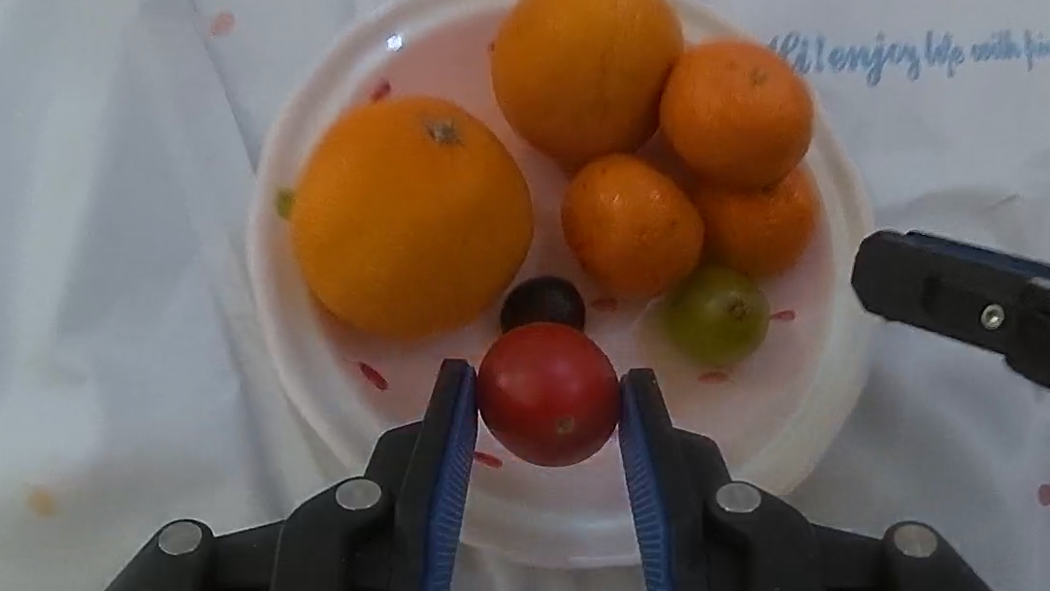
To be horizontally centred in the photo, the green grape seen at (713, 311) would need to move left.
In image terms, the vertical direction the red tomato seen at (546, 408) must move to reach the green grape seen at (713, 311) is up.
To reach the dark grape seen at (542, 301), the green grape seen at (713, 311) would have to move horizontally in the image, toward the left.
